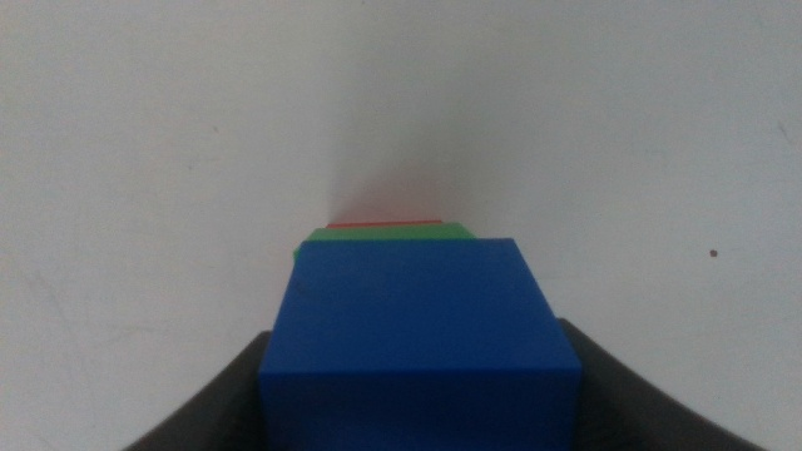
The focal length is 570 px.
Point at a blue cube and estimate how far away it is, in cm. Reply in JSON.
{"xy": [421, 361], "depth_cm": 10.2}
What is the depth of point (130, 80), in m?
0.24
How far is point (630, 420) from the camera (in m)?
0.08
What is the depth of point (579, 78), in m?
0.24
